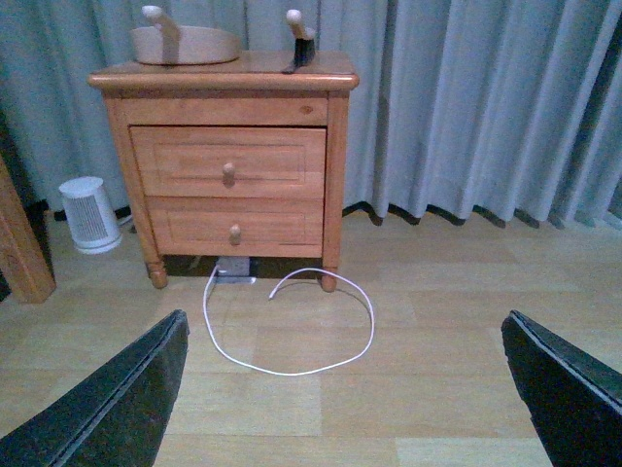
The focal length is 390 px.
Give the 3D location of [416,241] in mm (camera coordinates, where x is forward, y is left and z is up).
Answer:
(1142, -314, -14)

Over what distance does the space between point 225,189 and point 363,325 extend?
1.370 ft

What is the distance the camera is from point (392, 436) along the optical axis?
631 millimetres

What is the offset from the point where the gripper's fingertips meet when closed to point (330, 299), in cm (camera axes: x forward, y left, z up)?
(82.3, -4.2, -12.5)

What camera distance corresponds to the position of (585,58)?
34.64 inches

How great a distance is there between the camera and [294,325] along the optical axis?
0.851 m

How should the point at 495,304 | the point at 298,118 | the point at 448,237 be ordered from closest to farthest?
the point at 298,118
the point at 495,304
the point at 448,237

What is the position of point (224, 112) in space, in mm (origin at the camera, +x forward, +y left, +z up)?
(720, 159, 233)

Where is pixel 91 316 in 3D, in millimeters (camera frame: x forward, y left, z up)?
(861, 489, -178)

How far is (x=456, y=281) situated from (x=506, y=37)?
0.588 m

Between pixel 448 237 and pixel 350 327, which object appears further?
pixel 448 237

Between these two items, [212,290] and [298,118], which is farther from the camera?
[212,290]

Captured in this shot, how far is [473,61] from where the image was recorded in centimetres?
92.2

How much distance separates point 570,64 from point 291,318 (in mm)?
883

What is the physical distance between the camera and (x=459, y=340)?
32.48 inches

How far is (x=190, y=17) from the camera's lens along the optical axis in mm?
867

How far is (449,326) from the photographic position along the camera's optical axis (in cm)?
86.3

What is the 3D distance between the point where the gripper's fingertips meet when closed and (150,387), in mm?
47

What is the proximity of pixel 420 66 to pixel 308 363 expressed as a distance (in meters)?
0.738

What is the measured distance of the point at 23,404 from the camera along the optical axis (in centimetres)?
67.8

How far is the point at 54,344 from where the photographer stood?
79.2 centimetres

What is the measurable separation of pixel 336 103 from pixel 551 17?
593 mm

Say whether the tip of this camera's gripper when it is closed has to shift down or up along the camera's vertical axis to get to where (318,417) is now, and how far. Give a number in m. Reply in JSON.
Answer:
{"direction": "down", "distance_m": 0.286}

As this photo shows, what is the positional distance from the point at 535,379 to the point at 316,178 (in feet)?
2.351

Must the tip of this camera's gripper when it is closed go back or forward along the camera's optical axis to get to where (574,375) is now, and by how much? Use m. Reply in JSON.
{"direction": "back", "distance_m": 0.024}

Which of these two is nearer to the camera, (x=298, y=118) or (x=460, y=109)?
(x=298, y=118)

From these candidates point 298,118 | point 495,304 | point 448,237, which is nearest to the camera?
point 298,118
